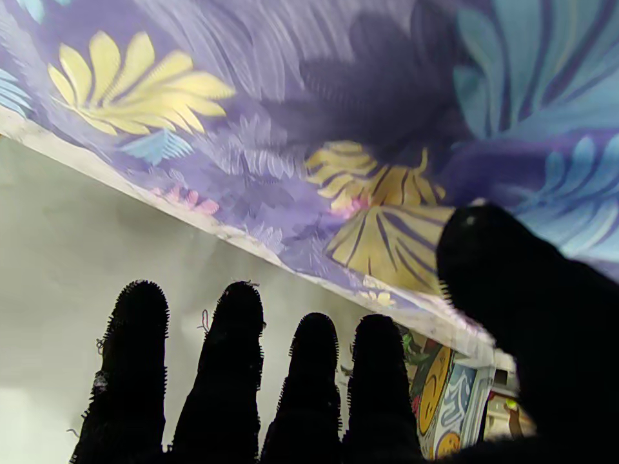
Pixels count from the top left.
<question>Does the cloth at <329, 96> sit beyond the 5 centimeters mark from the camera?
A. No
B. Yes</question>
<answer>B. Yes</answer>
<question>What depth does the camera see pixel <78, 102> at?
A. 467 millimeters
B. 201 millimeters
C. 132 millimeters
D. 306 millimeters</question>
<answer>B. 201 millimeters</answer>
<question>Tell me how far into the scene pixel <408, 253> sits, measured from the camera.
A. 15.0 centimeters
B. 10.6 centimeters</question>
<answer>A. 15.0 centimeters</answer>
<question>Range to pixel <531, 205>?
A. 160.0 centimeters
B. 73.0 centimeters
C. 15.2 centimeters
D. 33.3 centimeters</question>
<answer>C. 15.2 centimeters</answer>
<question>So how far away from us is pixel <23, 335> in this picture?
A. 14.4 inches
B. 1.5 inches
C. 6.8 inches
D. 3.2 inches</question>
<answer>A. 14.4 inches</answer>
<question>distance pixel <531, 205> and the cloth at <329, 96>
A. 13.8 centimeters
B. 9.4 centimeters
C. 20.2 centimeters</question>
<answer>B. 9.4 centimeters</answer>
